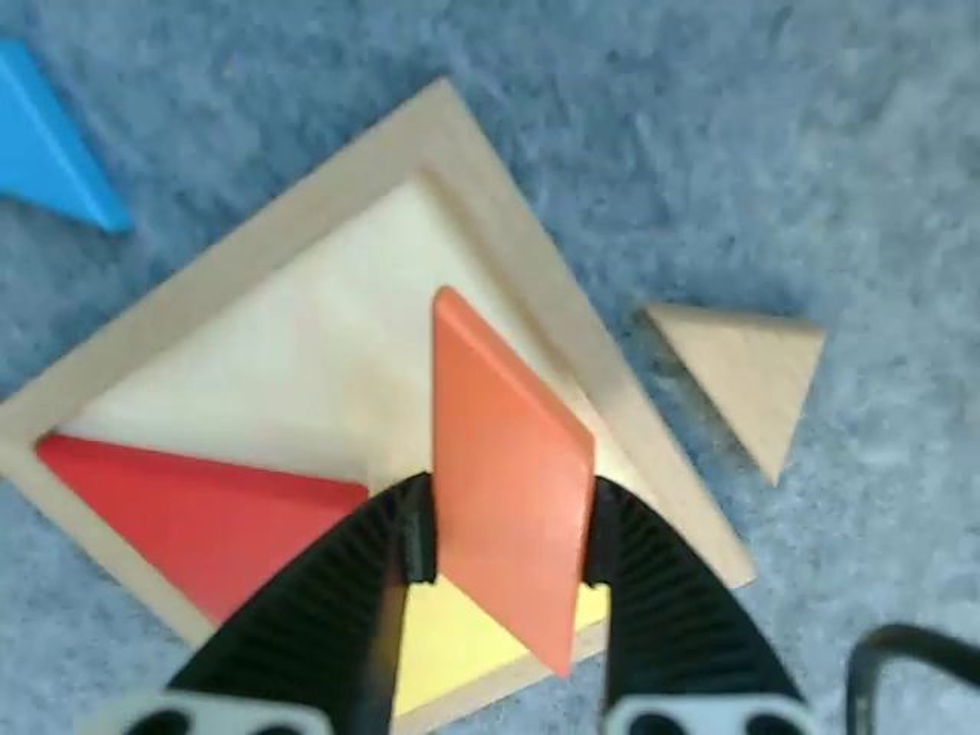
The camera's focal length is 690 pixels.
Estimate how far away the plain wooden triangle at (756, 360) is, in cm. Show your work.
Actual span ≈ 2.3 cm
Endpoints: (708, 396), (806, 323)
Span in pixels = √((806 - 708)² + (396 - 323)²) = 122 px
Distance from the camera = focal length × actual span / span in pixels = 690 × 2.3 / 122 = 13.0 cm
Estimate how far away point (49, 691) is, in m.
0.179
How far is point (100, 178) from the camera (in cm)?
12.3
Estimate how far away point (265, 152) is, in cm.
12.6
